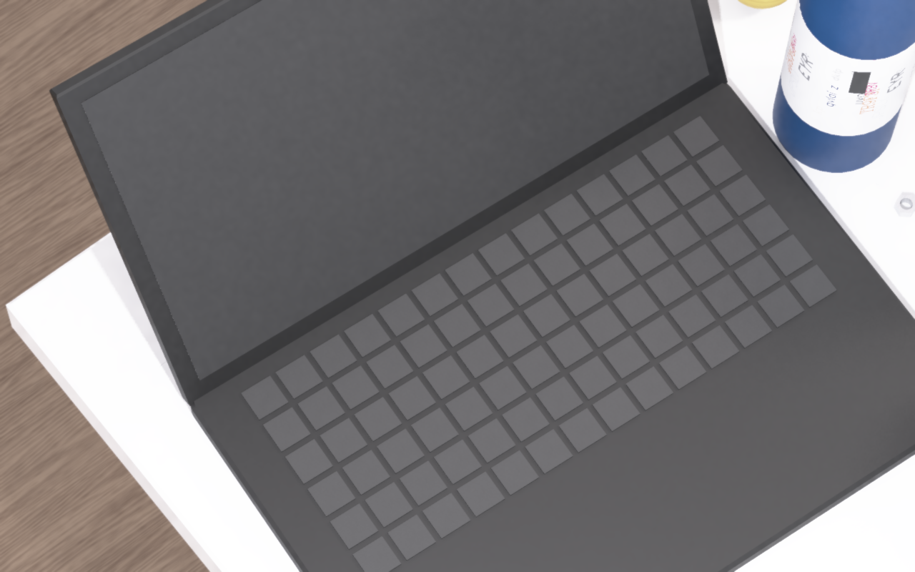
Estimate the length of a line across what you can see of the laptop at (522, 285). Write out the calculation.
True span: about 35.8 cm
Endpoints: (134, 285), (888, 285)
Span in the image = 888 - 134 = 754 px
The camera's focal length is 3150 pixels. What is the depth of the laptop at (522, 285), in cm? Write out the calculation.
Distance from the camera = focal length * true span / span in the image = 3150 * 35.8 / 754 = 149.6 cm
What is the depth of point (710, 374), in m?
1.47
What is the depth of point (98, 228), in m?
2.27
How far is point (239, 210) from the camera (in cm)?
142.1
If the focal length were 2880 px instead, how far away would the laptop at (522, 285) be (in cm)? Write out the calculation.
Distance from the camera = focal length * true span / span in the image = 2880 * 35.8 / 754 = 136.7 cm
